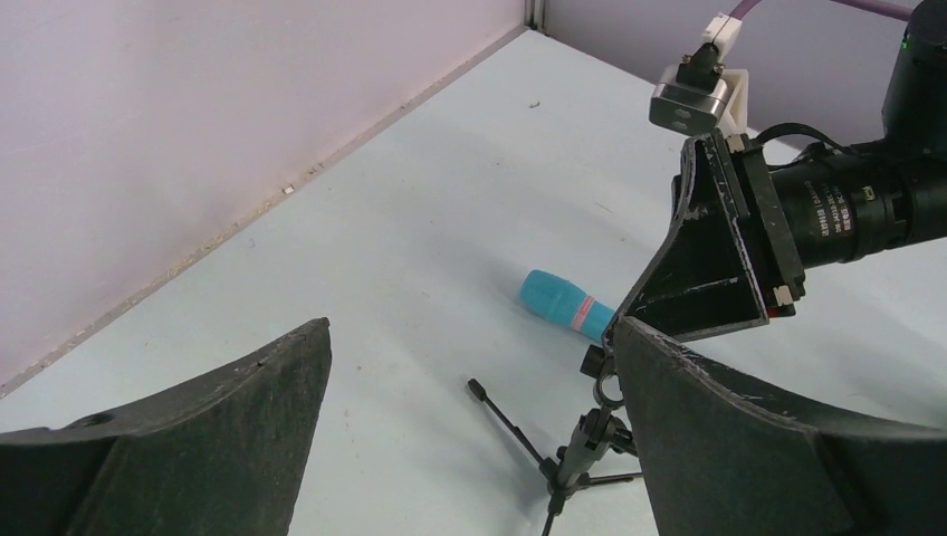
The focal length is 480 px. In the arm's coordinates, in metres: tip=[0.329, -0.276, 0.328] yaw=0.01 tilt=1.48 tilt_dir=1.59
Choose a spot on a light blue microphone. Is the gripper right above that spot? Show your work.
Light blue microphone: at (554, 298)
Going straight down, the gripper lands at: (496, 502)
Error right in the image: about 0.062 m
Error up in the image: about 0.175 m
Image right, in the arm's axes = (cos(yaw), sin(yaw)) = (cos(0.01), sin(0.01)) = (1.000, 0.010)
Image up, in the arm's axes = (-sin(yaw), cos(yaw)) = (-0.010, 1.000)
Move = error right * image right + error up * image up = 0.062 * (1.000, 0.010) + 0.175 * (-0.010, 1.000) = (0.060, 0.176) m
Goal = tip + move = (0.329, -0.276) + (0.060, 0.176) = (0.389, -0.100) m
Distance to move = sqrt(0.060^2 + 0.176^2) = 0.186 m
Lined up (within 0.02 m)? 0.186 >= 0.02, so no
